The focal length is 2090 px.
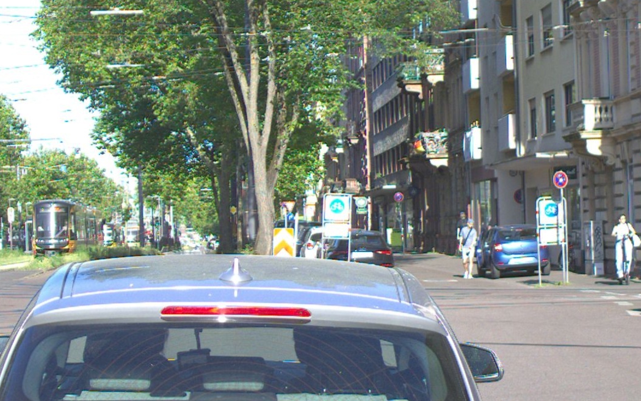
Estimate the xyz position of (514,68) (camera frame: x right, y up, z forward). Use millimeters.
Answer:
(7352, 4950, 79501)

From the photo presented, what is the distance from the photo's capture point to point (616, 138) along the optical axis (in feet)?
187

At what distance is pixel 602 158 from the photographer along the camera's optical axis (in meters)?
61.9

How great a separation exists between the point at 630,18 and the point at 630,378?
1461 inches

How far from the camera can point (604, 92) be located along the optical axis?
2420 inches

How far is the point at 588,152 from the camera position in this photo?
62.1m

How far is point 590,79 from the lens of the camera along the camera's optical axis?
64.1 meters

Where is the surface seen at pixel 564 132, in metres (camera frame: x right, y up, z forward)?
(8.02, 2.20, 69.10)

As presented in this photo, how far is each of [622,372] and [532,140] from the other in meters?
52.5

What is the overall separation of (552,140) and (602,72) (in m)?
10.1

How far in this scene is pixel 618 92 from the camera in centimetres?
5940

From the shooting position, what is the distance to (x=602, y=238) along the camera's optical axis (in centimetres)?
6208

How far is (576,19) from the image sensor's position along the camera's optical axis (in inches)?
2590

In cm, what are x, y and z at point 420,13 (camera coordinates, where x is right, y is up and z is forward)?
(308, 572, 6494)

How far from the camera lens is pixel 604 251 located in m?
59.6

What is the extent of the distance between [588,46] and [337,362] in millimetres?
59010
